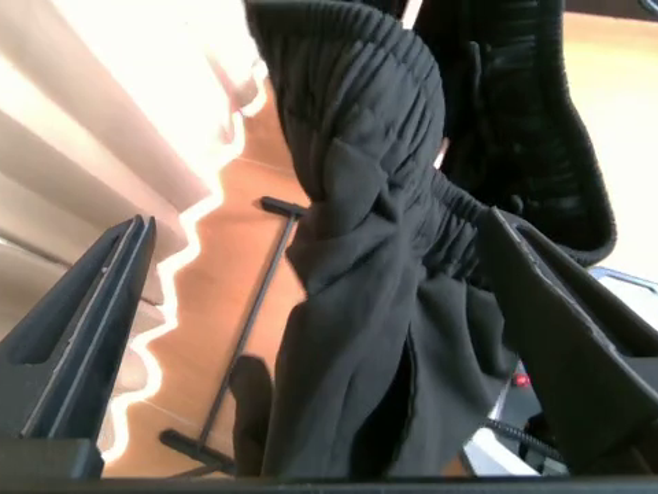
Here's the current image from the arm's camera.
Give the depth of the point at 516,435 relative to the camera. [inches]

37.9 in.

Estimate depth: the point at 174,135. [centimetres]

108.7 cm.

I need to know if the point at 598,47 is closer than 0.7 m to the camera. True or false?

False.

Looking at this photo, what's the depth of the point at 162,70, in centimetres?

96.3 cm.

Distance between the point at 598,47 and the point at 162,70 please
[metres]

1.367 m.

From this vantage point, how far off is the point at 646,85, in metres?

1.431 m.

